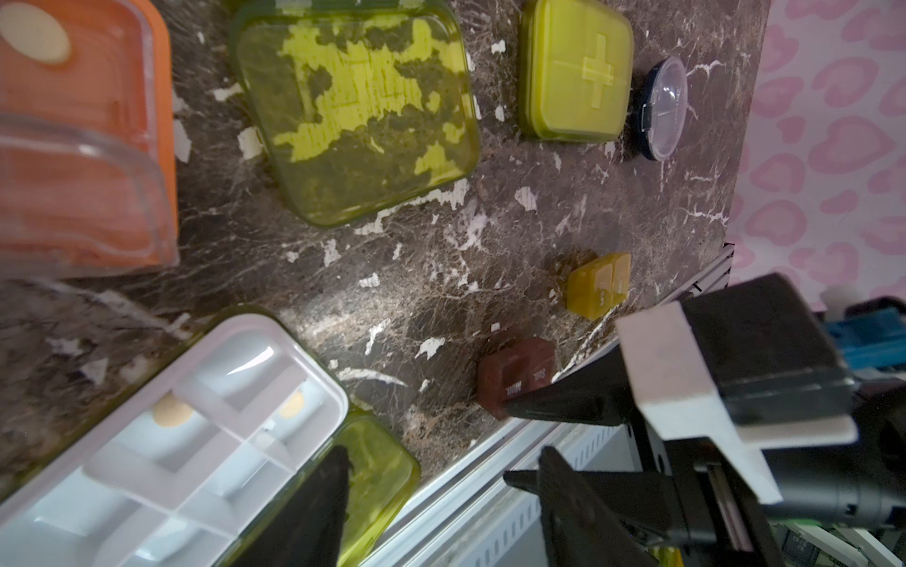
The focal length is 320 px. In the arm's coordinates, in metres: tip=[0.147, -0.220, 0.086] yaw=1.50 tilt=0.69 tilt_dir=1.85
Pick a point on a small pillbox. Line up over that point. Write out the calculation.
Small pillbox: at (598, 285)
Where the gripper would land: (344, 360)
Error right in the picture ≈ 0.194 m
Error up in the picture ≈ 0.009 m
Picture right, in the arm's axes = (cos(yaw), sin(yaw)) = (cos(1.50), sin(1.50)) = (0.071, 0.997)
Picture up, in the arm's axes = (-sin(yaw), cos(yaw)) = (-0.997, 0.071)
Move = error right × picture right + error up × picture up = 0.194 × (0.071, 0.997) + 0.009 × (-0.997, 0.071) = (0.005, 0.194) m
New position = tip + move = (0.147, -0.220) + (0.005, 0.194) = (0.152, -0.026) m
Distance to move = √(0.005² + 0.194²) = 0.194 m
Lined up before the move (within 0.02 m)? 0.194 ≥ 0.02, so no
